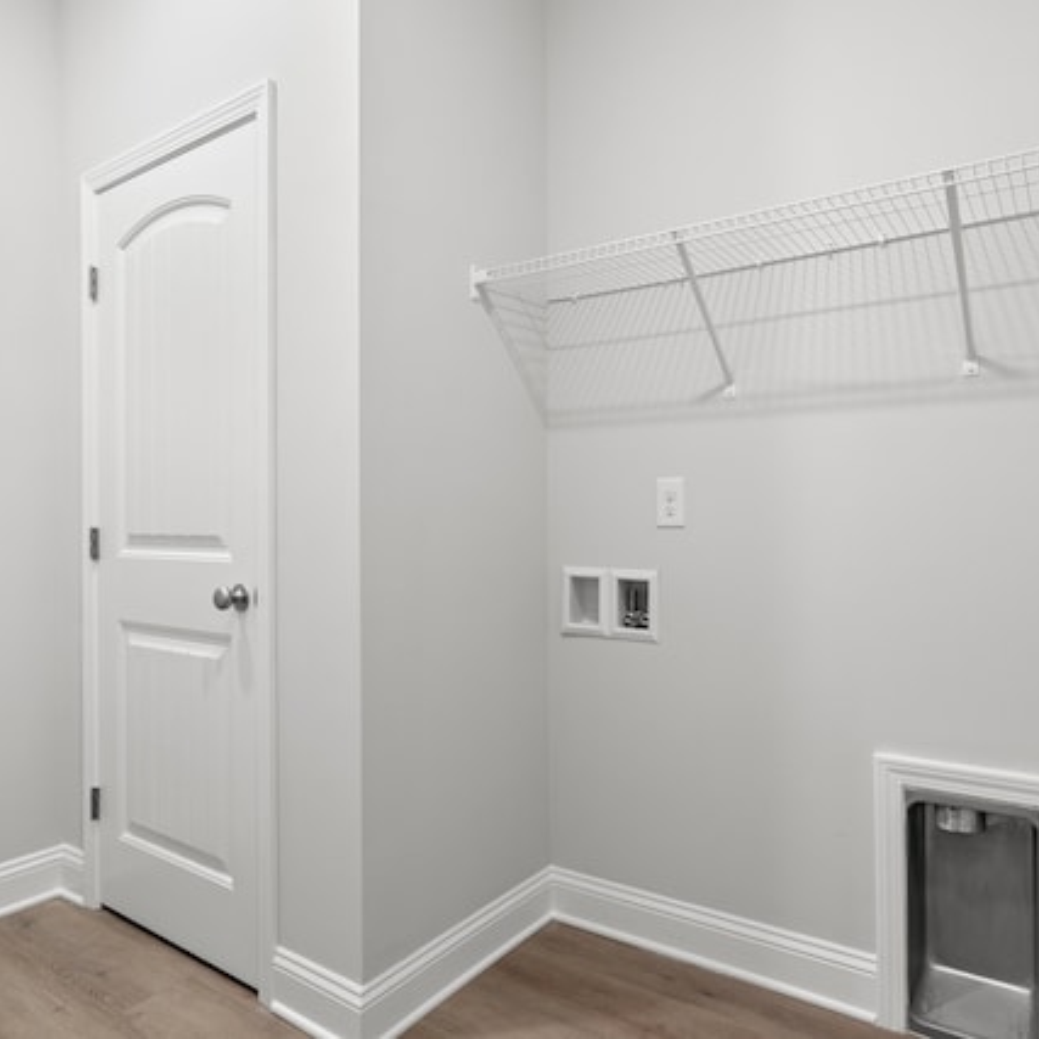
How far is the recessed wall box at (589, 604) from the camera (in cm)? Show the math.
Opposite edges: (585, 567), (585, 634)
Actual span ~ 18.3 cm
Apparent span = 634 - 567 = 67 px
Focal length ~ 770 px
Depth = focal length * actual span / apparent span = 770 * 18.3 / 67 = 210.3 cm
